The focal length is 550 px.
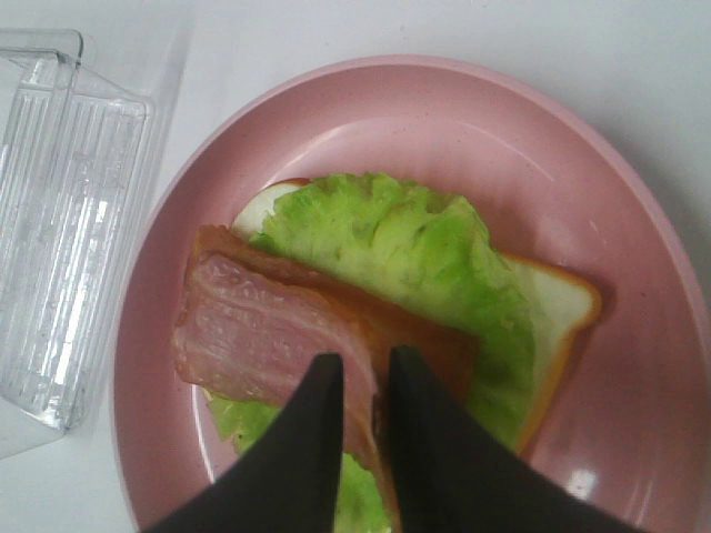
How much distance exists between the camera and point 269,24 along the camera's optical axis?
0.803ft

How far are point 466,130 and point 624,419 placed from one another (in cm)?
9.8

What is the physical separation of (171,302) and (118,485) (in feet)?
0.309

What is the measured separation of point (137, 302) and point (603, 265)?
16.9 cm

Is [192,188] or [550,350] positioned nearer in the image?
[550,350]

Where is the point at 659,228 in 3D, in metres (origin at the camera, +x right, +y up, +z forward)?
(0.074, 0.005, 0.136)

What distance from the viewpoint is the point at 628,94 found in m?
0.174

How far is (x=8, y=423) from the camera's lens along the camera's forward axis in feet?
0.966

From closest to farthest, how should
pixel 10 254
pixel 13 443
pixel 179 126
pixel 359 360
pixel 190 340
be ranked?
pixel 359 360, pixel 190 340, pixel 179 126, pixel 13 443, pixel 10 254

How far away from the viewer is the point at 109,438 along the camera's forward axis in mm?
259

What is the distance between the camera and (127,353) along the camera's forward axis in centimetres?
21.9

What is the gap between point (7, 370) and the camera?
30.1 cm

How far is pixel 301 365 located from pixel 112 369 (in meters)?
0.094

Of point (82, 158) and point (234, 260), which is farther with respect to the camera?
point (82, 158)

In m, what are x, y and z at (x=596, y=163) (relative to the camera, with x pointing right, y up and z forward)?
(0.065, 0.022, 0.151)

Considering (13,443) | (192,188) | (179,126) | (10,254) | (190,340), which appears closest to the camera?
(190,340)

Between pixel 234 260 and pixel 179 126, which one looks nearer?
pixel 234 260

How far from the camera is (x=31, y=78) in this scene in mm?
321

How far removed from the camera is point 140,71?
0.919ft

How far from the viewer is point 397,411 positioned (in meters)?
0.104

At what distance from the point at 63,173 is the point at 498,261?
245 mm

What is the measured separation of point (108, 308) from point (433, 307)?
0.178 meters

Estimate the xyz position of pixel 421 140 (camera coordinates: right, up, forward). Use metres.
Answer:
(0.023, 0.037, 0.193)
